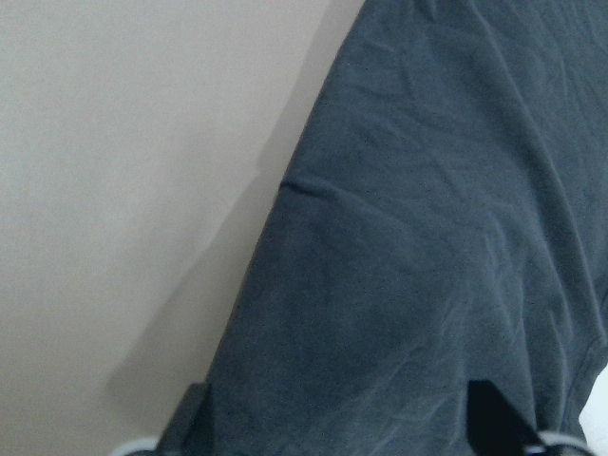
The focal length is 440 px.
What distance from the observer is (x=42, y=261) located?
17.6cm

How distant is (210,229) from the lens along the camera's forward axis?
211mm

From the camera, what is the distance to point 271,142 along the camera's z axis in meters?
0.229

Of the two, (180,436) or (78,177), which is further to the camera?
(78,177)

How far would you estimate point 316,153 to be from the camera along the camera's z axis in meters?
0.232

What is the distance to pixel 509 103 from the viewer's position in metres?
0.299

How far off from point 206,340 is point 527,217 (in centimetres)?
22.8

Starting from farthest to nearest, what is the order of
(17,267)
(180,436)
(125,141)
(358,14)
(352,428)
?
(358,14)
(352,428)
(125,141)
(17,267)
(180,436)

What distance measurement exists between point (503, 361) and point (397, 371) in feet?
0.277

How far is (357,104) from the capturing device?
0.248 m

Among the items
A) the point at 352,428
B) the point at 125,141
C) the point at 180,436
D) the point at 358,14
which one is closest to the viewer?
the point at 180,436

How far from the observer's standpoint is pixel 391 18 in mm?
268

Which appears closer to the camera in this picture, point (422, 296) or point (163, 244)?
point (163, 244)

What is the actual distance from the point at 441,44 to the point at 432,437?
0.239 meters

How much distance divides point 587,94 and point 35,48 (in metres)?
0.391

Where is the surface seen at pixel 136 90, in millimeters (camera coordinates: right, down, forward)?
(-75, -63, 197)

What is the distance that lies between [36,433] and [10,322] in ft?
0.146

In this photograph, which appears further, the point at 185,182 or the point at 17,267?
the point at 185,182

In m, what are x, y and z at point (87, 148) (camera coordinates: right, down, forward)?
(-0.092, -0.035, 0.187)

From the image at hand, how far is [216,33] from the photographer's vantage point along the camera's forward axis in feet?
0.718

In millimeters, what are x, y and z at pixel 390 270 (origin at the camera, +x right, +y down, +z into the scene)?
(47, 21, 239)

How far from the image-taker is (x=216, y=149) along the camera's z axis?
21.4 centimetres

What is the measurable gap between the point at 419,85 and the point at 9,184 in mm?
221
